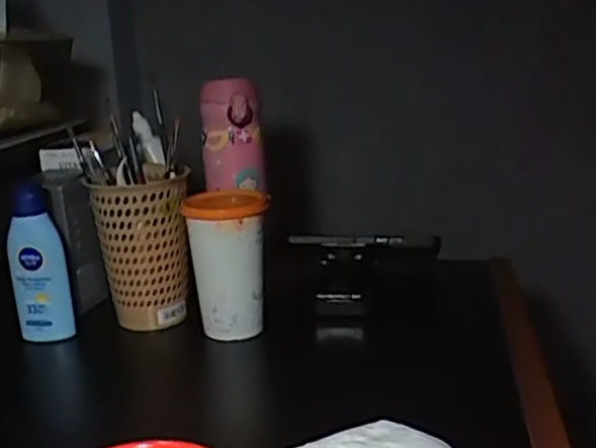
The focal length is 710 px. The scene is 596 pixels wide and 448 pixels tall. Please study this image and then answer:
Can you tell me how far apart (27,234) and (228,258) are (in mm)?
183

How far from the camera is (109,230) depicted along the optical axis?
64.2cm

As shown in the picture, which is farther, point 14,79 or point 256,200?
point 14,79

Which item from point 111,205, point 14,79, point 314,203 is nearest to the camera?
point 111,205

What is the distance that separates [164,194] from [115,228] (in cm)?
5.5

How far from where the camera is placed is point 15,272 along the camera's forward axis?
0.636 metres

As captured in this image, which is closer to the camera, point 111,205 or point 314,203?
point 111,205

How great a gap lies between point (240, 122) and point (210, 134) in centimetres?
3.5

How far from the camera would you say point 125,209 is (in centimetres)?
62.6

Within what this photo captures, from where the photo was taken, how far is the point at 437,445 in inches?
15.60

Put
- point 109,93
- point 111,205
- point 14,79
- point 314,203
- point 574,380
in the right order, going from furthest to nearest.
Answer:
point 314,203 → point 574,380 → point 109,93 → point 14,79 → point 111,205

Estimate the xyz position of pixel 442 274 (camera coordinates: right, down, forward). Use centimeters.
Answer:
(15.6, 5.4, 77.0)

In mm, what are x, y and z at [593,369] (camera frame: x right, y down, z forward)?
(488, 240, 1197)

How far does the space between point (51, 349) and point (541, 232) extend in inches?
30.87

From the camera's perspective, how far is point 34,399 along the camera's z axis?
65.3 centimetres

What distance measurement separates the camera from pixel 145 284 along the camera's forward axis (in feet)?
2.141

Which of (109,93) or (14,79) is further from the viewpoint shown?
(109,93)

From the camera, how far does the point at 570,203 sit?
1.085 m

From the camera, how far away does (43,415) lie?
65.5 centimetres

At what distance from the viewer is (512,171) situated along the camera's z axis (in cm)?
115.6

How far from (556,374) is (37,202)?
930 mm

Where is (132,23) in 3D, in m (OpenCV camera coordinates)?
(-0.284, -0.342, 1.195)

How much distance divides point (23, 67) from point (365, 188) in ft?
2.239
